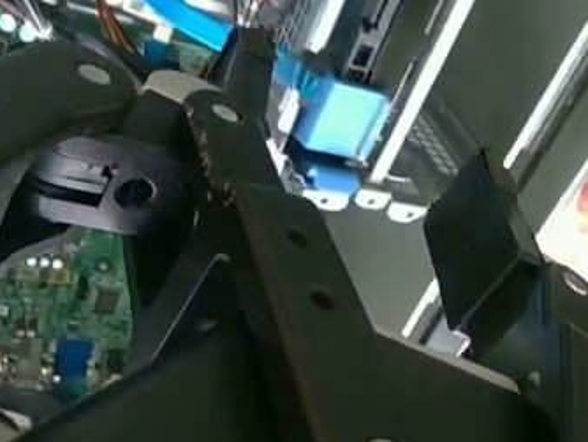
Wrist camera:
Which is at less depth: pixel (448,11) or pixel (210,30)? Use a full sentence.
Looking at pixel (448,11) and pixel (210,30), what sits nearer the lens is pixel (210,30).
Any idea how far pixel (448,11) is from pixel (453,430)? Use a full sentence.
Measured in 3D, the distance from pixel (448,11) to pixel (453,430) is 17.0 centimeters.
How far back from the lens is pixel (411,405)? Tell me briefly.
Along the camera's viewing axis, pixel (411,405) is 7.2 centimeters out.
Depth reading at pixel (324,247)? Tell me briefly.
In camera coordinates, pixel (324,247) has a depth of 8.7 centimeters.
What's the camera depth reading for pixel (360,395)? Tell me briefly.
In camera coordinates, pixel (360,395) has a depth of 7.0 centimeters.
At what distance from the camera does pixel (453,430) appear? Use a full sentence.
As far as I can tell, pixel (453,430) is 8.1 centimeters from the camera.
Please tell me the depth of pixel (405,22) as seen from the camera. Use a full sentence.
From the viewpoint of this photo, pixel (405,22) is 22.0 centimeters away.
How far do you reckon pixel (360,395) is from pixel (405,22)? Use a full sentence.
Measured in 3D, the distance from pixel (360,395) to pixel (405,22) is 17.3 centimeters.
